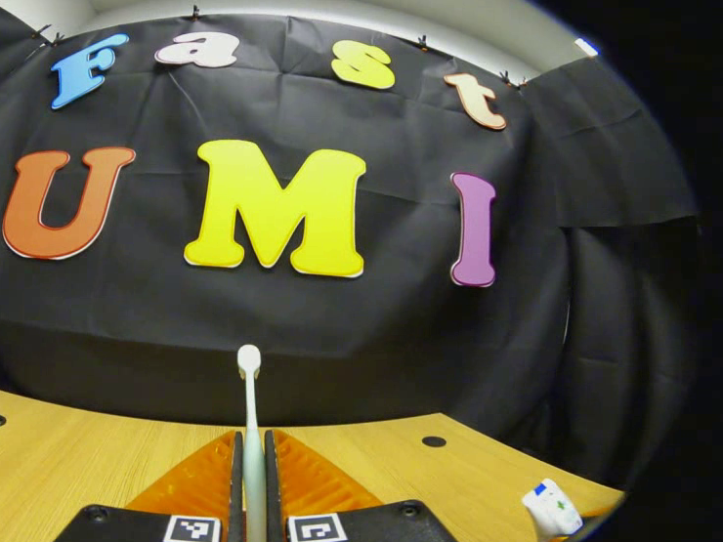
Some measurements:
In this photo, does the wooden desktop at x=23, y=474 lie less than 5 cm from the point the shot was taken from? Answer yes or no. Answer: No
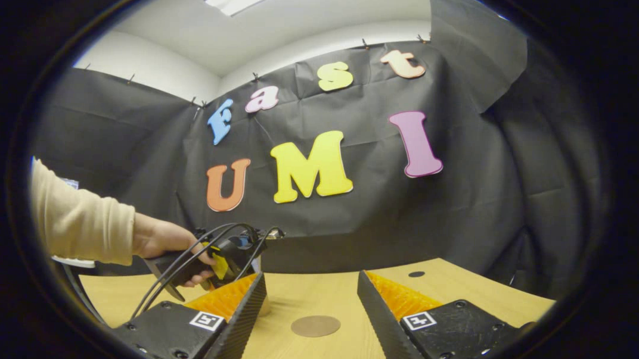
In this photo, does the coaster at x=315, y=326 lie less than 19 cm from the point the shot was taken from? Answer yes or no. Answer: No
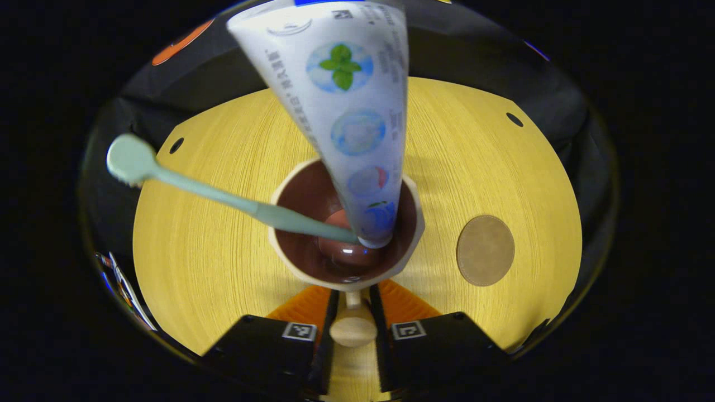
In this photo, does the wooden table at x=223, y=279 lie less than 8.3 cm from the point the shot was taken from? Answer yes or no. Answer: No
